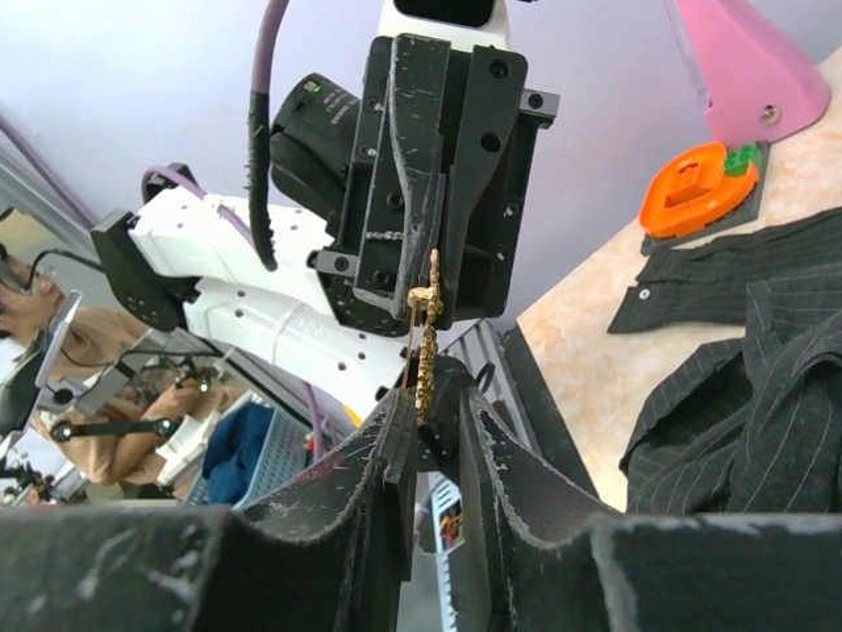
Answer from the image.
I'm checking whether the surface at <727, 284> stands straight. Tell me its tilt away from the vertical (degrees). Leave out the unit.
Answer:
89
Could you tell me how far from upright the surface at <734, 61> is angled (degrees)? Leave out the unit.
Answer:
8
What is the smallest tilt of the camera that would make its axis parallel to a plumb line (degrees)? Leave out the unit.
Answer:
71
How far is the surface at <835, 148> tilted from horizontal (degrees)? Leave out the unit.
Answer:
0
